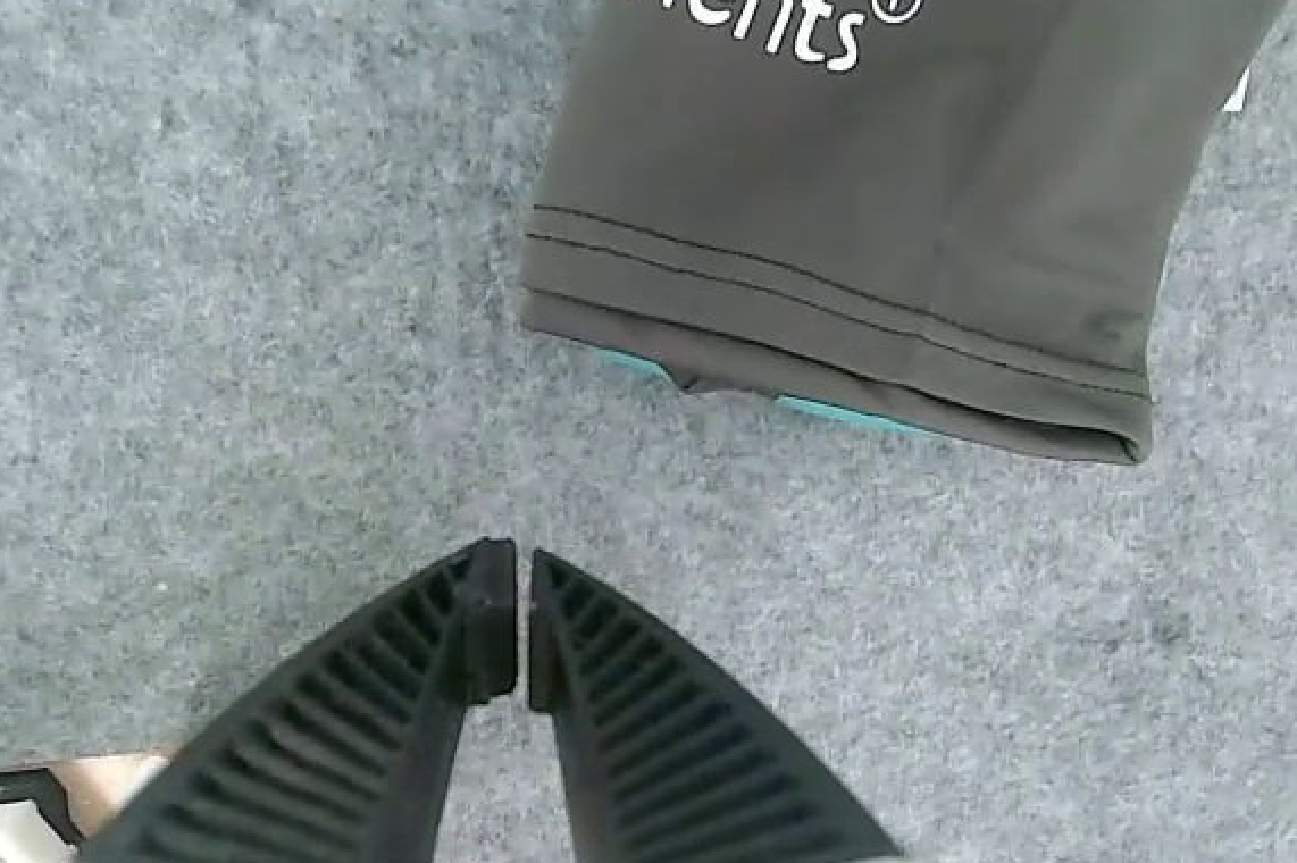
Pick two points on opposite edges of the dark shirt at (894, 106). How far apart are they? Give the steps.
Physical span ≈ 14.2 cm
Edge pixels: (582, 46), (1195, 164)
Apparent span = √((1195 − 582)² + (164 − 46)²) = 624 px
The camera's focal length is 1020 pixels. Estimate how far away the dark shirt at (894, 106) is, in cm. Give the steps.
Depth = focal length × physical span / apparent span = 1020 × 14.2 / 624 = 23.2 cm
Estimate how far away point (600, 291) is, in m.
0.218
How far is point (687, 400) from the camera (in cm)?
26.6
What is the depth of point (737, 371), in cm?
22.5
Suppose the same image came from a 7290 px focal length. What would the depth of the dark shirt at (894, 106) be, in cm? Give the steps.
Depth = focal length × physical span / apparent span = 7290 × 14.2 / 624 = 165.9 cm
